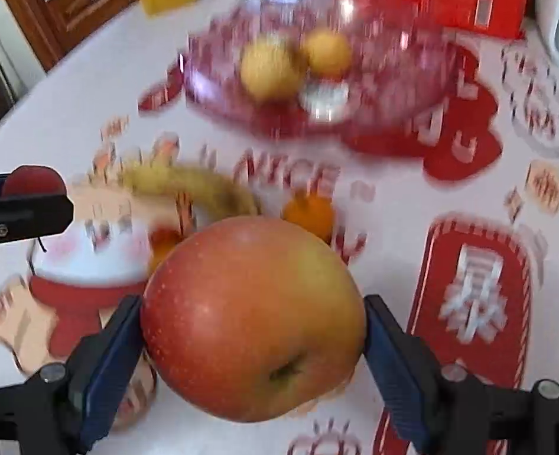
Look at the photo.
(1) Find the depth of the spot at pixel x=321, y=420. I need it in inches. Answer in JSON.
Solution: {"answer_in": 7.9}
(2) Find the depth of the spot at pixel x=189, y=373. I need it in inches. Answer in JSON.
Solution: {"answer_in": 3.5}
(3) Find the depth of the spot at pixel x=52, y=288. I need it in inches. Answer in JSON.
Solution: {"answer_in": 10.6}
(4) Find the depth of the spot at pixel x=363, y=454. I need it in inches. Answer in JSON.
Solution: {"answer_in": 7.3}
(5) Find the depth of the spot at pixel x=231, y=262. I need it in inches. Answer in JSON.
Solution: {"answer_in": 3.7}
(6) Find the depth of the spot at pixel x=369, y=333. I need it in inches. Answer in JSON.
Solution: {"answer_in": 4.2}
